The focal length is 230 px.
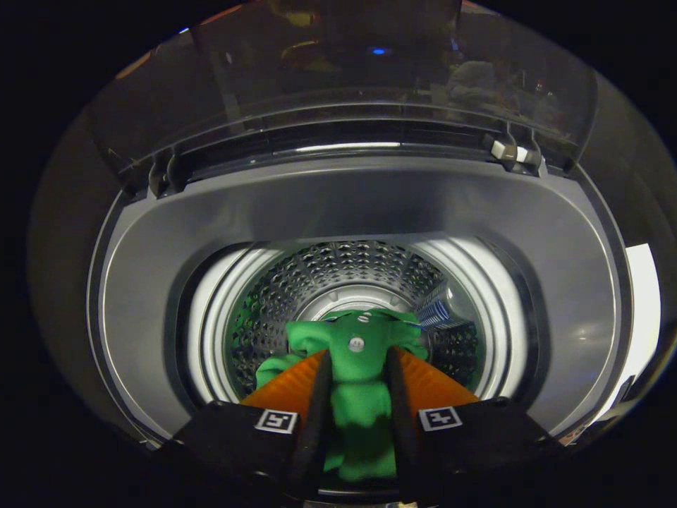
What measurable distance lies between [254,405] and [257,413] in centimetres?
1.6

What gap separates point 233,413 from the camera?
5.8 cm

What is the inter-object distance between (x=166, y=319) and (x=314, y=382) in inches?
5.85

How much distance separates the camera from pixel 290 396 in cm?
8.5

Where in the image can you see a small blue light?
[378, 51]

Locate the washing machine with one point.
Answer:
(354, 204)

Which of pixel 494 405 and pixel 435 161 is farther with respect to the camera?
pixel 435 161

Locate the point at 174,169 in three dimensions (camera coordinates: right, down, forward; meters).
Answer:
(-0.116, -0.068, 0.120)

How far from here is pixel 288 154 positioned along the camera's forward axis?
13.3cm

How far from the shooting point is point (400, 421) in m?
0.059

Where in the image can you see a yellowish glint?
[301,48]

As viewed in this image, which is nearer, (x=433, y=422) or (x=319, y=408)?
(x=433, y=422)

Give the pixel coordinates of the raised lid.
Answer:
(220, 77)

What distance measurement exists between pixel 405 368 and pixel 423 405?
38mm

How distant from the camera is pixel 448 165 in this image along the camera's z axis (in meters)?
0.106

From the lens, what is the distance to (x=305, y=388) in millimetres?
93

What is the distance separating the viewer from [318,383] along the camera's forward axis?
9.8cm

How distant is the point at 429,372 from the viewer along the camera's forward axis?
9.9cm

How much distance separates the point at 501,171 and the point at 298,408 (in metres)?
0.174

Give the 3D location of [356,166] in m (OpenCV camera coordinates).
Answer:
(0.008, -0.051, 0.110)
